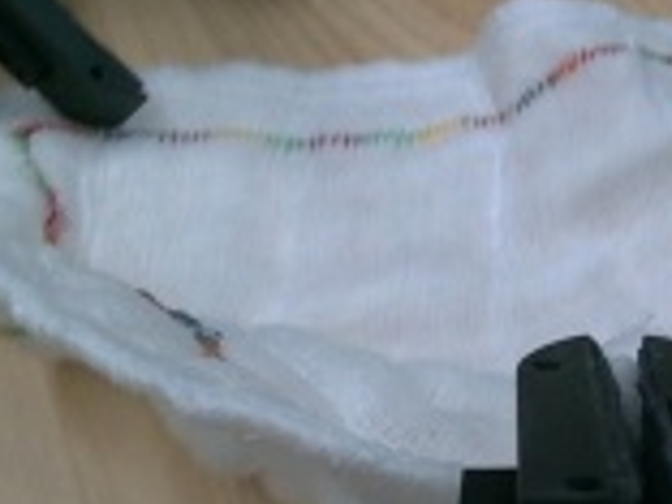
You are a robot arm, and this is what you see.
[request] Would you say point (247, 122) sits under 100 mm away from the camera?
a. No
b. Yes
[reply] a
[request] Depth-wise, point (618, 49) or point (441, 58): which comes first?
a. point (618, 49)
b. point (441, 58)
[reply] a
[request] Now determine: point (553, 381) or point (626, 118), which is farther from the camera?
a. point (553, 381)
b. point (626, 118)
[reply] b
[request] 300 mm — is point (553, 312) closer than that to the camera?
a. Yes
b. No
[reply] a
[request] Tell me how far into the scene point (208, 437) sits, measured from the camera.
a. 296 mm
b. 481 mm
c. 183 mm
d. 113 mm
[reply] c
